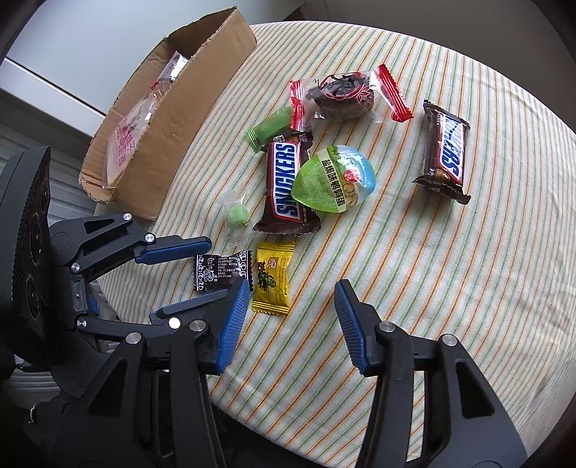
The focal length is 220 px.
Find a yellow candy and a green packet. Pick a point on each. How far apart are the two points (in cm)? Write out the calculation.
Yellow candy: pixel (273, 257), depth ≈ 12.4 cm
Green packet: pixel (337, 179), depth ≈ 10.9 cm
Offset in the image plane ≈ 5.4 cm
Depth offset = 12.4 - 10.9 = 1.5 cm
Total distance = sqrt(offset in the image plane^2 + depth offset^2) = sqrt(5.4^2 + 1.5^2) = 5.6 cm
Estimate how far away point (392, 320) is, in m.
0.097
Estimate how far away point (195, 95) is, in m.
0.160
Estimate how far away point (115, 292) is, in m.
0.169
